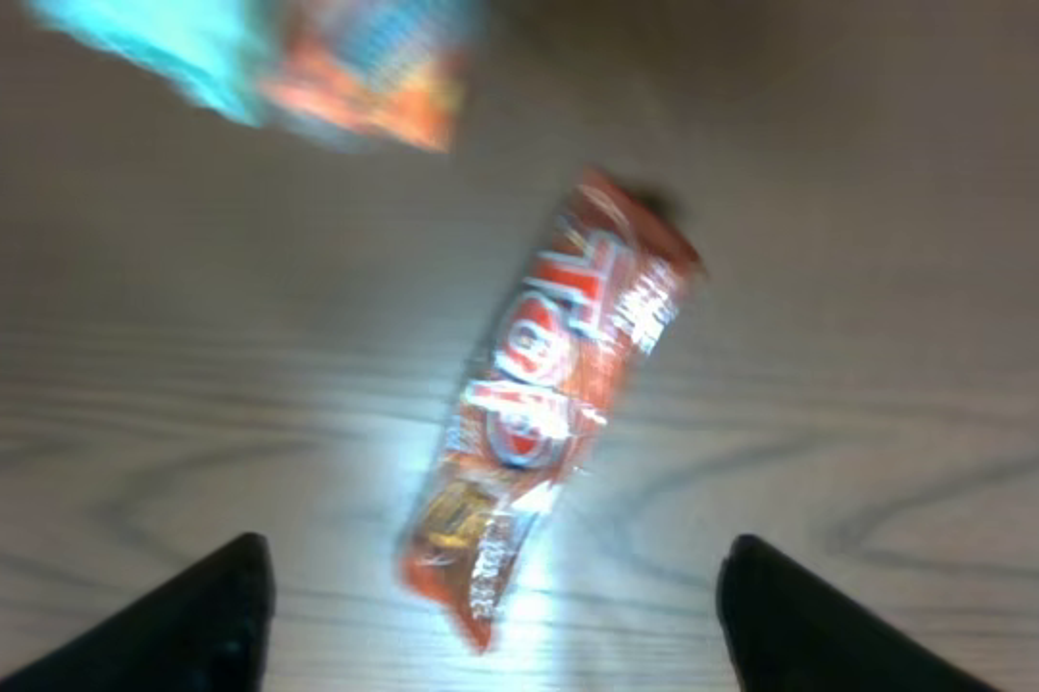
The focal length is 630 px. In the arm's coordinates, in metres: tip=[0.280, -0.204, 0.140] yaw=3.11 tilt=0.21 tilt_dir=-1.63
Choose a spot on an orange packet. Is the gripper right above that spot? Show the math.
Orange packet: at (591, 310)
Where the gripper would land: (493, 351)
Error right in the picture ≈ 0.032 m
Error up in the picture ≈ 0.017 m
Picture right, in the arm's axes = (cos(yaw), sin(yaw)) = (cos(3.11), sin(3.11)) = (-1.000, 0.032)
Picture up, in the arm's axes = (-sin(yaw), cos(yaw)) = (-0.032, -1.000)
Move = error right × picture right + error up × picture up = 0.032 × (-1.000, 0.032) + 0.017 × (-0.032, -1.000) = (-0.033, -0.016) m
Target = tip + move = (0.280, -0.204) + (-0.033, -0.016) = (0.247, -0.220) m
Distance to move = √((-0.033)² + (-0.016)²) = 0.037 m
Lined up (within 0.02 m)? 0.037 ≥ 0.02, so no
